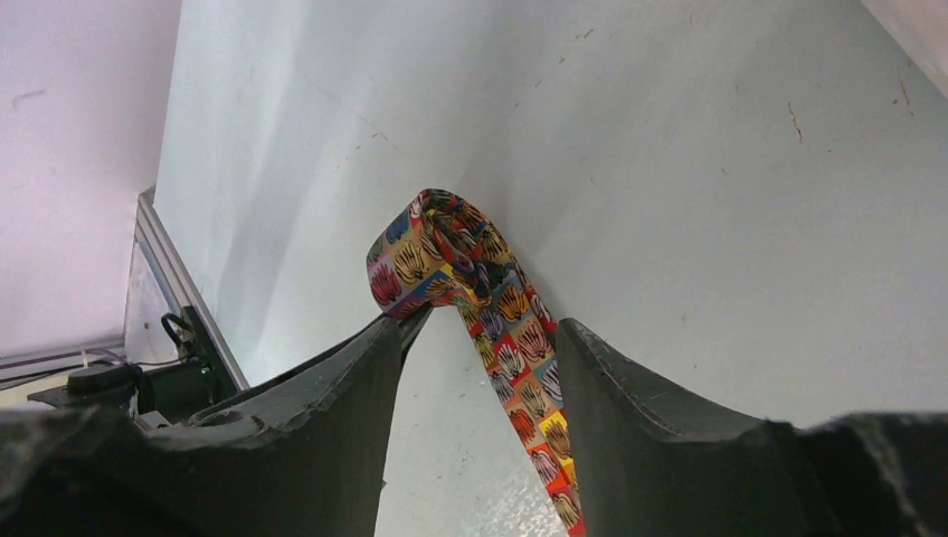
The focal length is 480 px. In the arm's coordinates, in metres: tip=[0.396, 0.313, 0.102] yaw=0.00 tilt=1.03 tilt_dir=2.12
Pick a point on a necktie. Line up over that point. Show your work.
Necktie: pixel (443, 262)
Going straight down, the gripper lands at: (613, 296)
Error right in the image ~ -0.060 m
Error up in the image ~ 0.017 m
Image right, in the arm's axes = (cos(yaw), sin(yaw)) = (cos(0.00), sin(0.00)) = (1.000, 0.000)
Image up, in the arm's axes = (-sin(yaw), cos(yaw)) = (0.000, 1.000)
Move = error right * image right + error up * image up = -0.060 * (1.000, 0.000) + 0.017 * (0.000, 1.000) = (-0.060, 0.017) m
New position = tip + move = (0.396, 0.313) + (-0.060, 0.017) = (0.336, 0.330) m
Distance to move = sqrt((-0.060)**2 + 0.017**2) = 0.062 m
Already lined up (within 0.02 m)? 0.062 >= 0.02, so no
